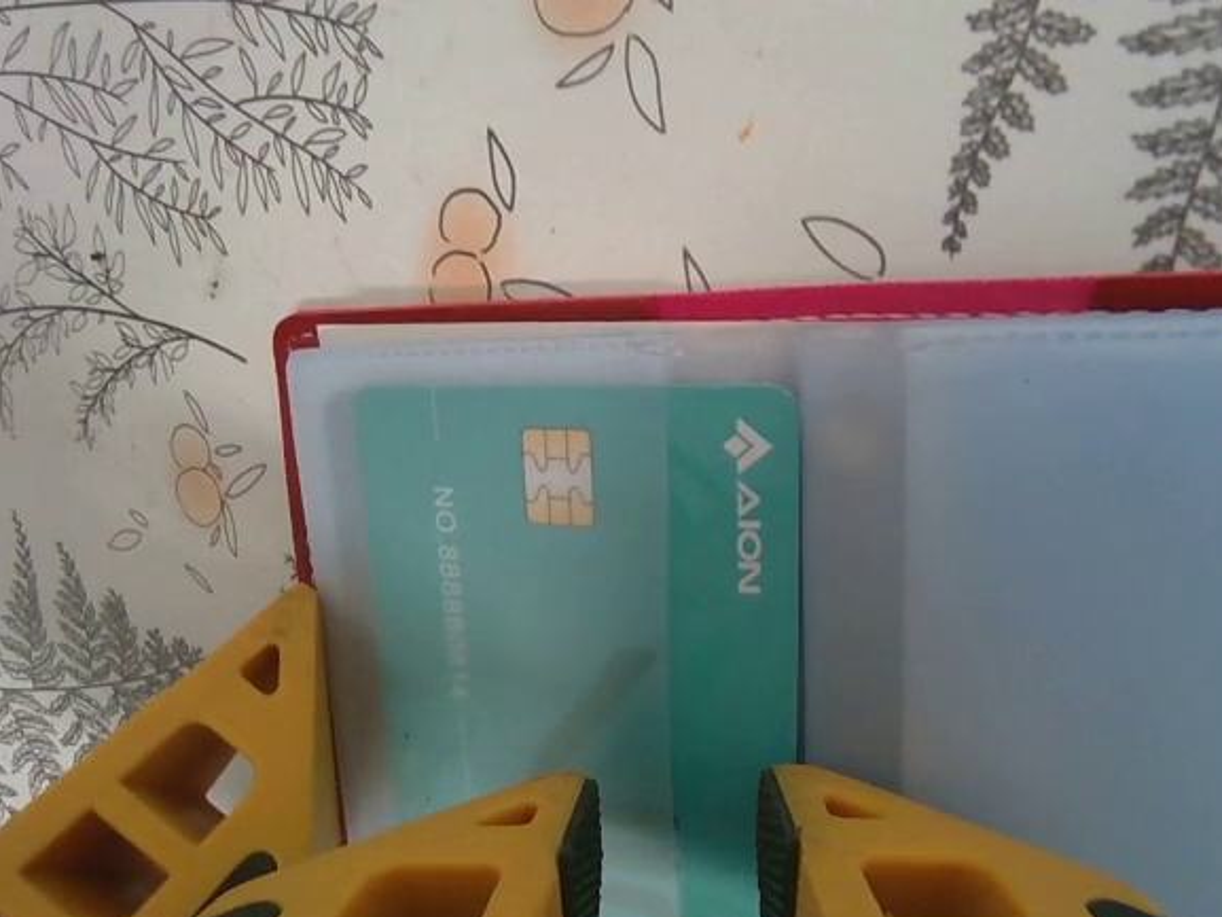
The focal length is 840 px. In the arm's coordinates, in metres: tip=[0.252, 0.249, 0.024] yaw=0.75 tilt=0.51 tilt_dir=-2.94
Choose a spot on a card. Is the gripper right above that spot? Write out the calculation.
Card: at (632, 551)
Where the gripper would land: (692, 797)
Error right in the picture: about -0.007 m
Error up in the picture: about 0.029 m
Picture right, in the arm's axes = (cos(yaw), sin(yaw)) = (cos(0.75), sin(0.75)) = (0.732, 0.682)
Picture up, in the arm's axes = (-sin(yaw), cos(yaw)) = (-0.682, 0.732)
Move = error right * picture right + error up * picture up = -0.007 * (0.732, 0.682) + 0.029 * (-0.682, 0.732) = (-0.025, 0.016) m
New position = tip + move = (0.252, 0.249) + (-0.025, 0.016) = (0.227, 0.265) m
Length of the move = sqrt((-0.025)^2 + 0.016^2) = 0.030 m
Lined up (within 0.02 m)? 0.030 >= 0.02, so no
